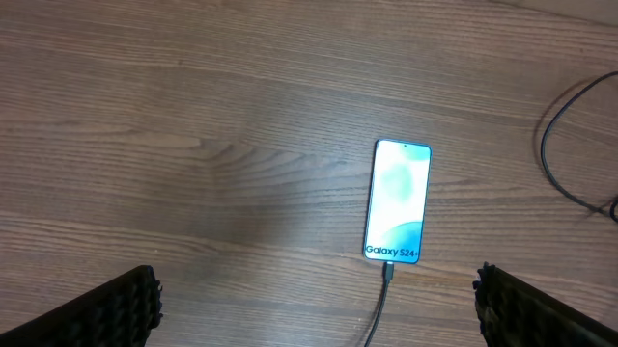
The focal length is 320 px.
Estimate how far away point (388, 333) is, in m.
0.414
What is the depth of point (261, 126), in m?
0.402
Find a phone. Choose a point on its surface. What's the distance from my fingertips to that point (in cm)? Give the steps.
Where the fingertips would meet: at (306, 285), depth ~ 9.5 cm
Phone: at (402, 159), depth ~ 41.2 cm
Ahead = object depth - fingertip depth = 41.2 - 9.5 = 31.7 cm
Right of the fingertips ~ 12.2 cm
Down from the fingertips ~ -5.3 cm
Distance = sqrt(ahead**2 + right**2 + down**2) = sqrt(31.7**2 + 12.2**2 + (-5.3)**2) = 34.4 cm
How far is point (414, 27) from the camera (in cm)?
42.7
